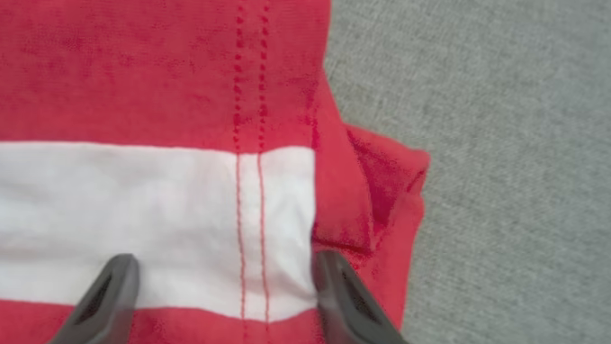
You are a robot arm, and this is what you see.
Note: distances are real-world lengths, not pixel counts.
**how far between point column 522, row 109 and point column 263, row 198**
Roughly 8.7cm in a straight line.

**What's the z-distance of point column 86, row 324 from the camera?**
Point column 86, row 324 sits about 7.3cm away.

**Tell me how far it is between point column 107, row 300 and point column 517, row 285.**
It's about 9.5cm.

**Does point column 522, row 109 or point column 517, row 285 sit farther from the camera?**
Point column 522, row 109, it's more distant.

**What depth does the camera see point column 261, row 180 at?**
That's 9.7cm.

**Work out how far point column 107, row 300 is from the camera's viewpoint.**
Depth: 7.9cm.

